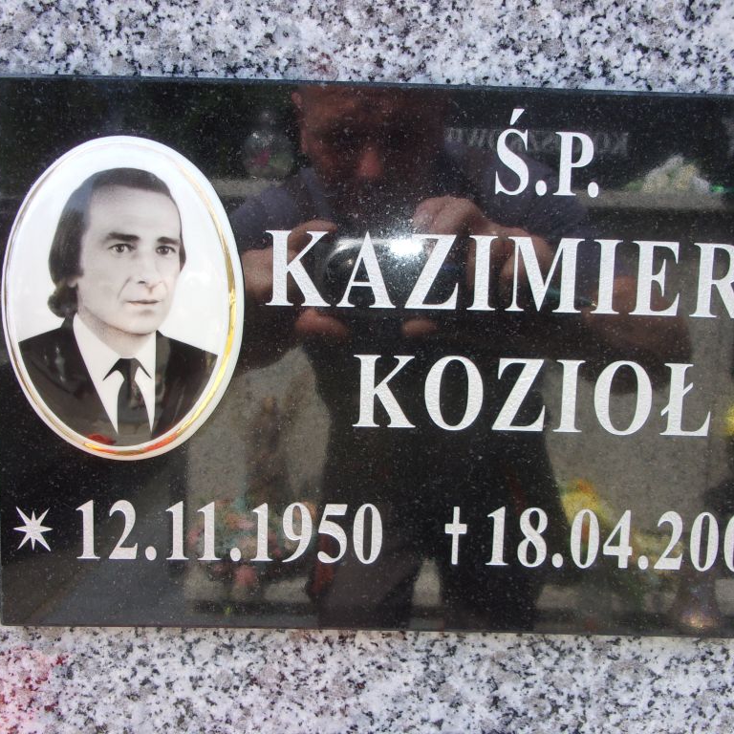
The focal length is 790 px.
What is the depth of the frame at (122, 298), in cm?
28.2
